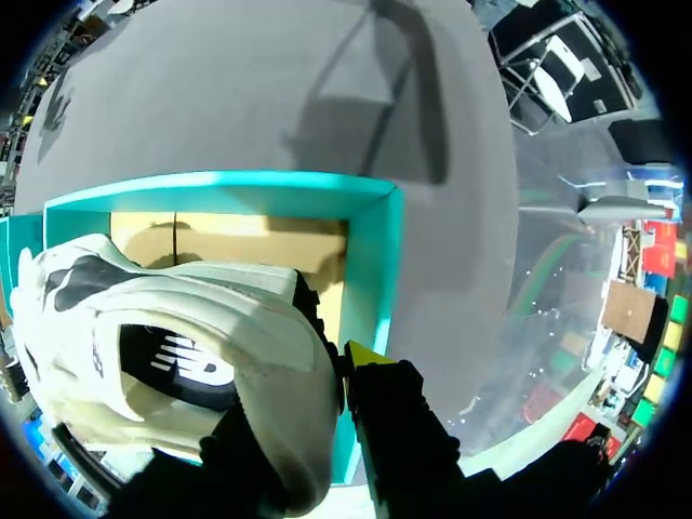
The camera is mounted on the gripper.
Depth of the spot at pixel (287, 188) from the viewer?
=> 11.9 centimetres
how about the spot at pixel (410, 234), is it farther than 10 centimetres from the camera
=> Yes
Does the spot at pixel (500, 342) lie beyond 10 centimetres of the camera?
=> Yes
From where the camera stands, is the spot at pixel (336, 197) or the spot at pixel (497, 242) closer?
=> The spot at pixel (336, 197)
Work out how far the spot at pixel (307, 212) is from the camera's viewpoint.
=> 20.4 centimetres
quick q: the spot at pixel (494, 151) under 10 centimetres from the cam?
=> No
